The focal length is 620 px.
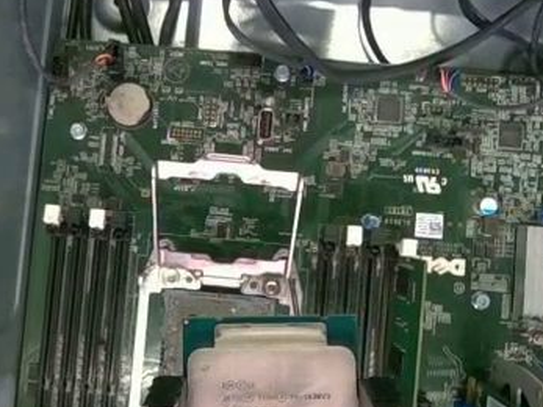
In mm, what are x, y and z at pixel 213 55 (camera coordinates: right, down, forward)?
(-28, -71, 293)

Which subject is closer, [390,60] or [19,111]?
[19,111]

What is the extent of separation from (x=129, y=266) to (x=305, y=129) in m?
0.105

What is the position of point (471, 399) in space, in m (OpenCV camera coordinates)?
(0.088, 0.086, 0.285)

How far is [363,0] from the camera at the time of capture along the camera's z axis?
30.1 centimetres

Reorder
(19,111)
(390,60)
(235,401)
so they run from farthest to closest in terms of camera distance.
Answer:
1. (390,60)
2. (19,111)
3. (235,401)

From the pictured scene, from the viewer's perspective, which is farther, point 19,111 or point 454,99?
point 454,99

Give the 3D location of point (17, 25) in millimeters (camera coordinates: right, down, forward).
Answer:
(-106, -75, 250)

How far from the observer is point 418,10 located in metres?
0.310

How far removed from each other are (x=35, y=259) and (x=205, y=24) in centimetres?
14.1

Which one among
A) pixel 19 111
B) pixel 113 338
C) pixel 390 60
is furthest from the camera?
pixel 390 60

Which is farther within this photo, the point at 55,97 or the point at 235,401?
the point at 55,97

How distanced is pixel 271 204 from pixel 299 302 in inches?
1.86

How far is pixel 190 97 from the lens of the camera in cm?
29.2

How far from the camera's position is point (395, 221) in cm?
29.5

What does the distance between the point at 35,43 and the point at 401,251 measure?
187 mm

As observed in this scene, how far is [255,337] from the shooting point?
0.534 feet

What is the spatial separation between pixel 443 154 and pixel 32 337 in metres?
0.211

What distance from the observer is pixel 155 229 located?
0.952 ft

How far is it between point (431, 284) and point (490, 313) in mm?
31

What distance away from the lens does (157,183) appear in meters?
0.291

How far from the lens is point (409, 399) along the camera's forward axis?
26.5 cm

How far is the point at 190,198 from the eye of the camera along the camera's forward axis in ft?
0.957
